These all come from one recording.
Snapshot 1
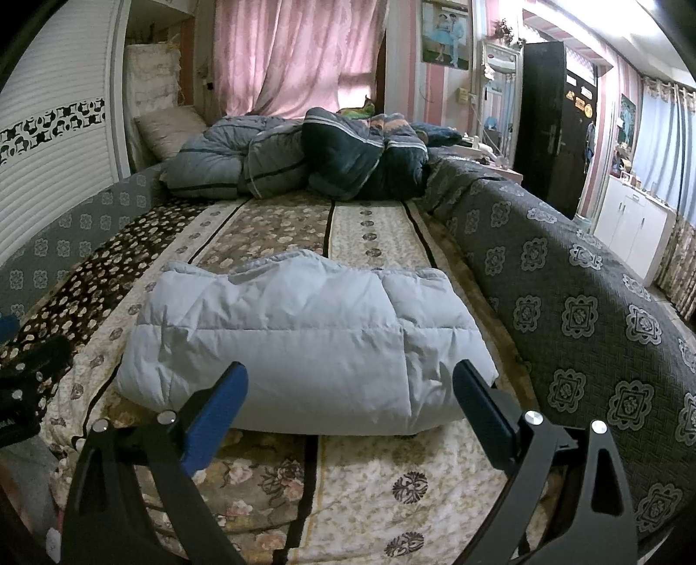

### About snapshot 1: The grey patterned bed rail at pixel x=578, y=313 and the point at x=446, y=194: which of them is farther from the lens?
point at x=446, y=194

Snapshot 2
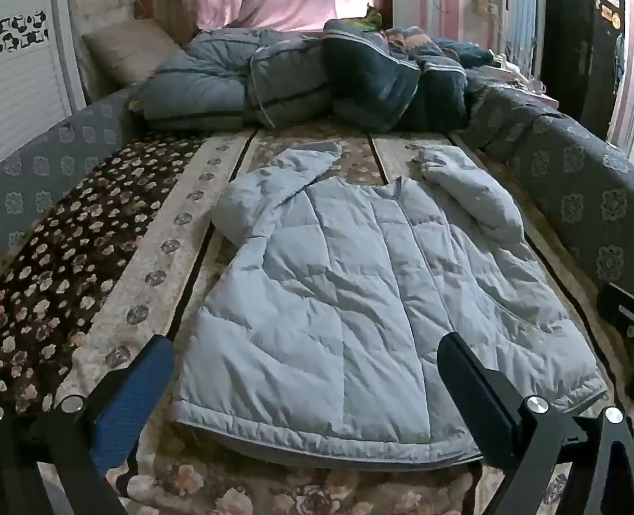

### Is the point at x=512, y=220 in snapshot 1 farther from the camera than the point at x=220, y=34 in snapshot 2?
No

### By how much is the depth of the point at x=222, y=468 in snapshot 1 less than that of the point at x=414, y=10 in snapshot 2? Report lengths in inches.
50.9

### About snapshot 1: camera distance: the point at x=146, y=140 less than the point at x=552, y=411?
No

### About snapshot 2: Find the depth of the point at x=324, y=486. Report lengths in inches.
11.6

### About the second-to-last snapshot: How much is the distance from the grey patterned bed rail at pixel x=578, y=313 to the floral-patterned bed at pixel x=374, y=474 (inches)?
15.4

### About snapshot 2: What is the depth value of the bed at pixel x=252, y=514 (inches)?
10.5

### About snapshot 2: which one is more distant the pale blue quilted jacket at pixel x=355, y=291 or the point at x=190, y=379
pale blue quilted jacket at pixel x=355, y=291

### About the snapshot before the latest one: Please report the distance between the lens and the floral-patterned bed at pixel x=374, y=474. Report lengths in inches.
11.5

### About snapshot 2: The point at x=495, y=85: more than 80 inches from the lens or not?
No

